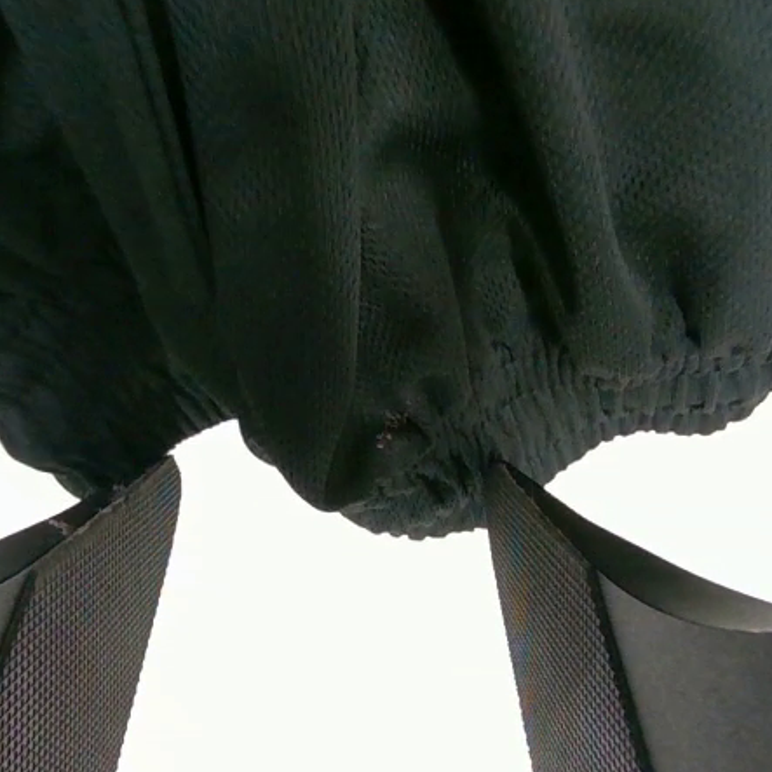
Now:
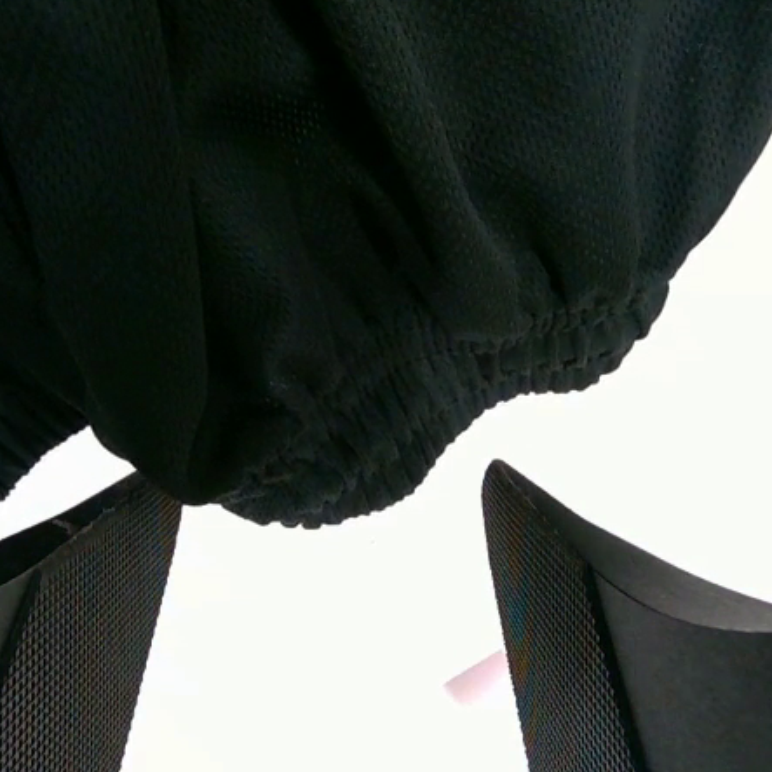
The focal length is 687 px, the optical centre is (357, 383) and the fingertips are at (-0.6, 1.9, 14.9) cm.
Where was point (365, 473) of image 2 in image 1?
[476, 492]
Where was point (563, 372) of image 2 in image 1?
[689, 415]
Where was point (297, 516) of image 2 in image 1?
[410, 529]
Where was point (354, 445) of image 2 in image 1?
[469, 465]
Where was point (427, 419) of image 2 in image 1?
[542, 446]
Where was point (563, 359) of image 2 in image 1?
[690, 403]
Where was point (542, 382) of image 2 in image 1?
[665, 423]
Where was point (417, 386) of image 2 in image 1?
[536, 413]
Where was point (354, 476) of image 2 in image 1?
[467, 494]
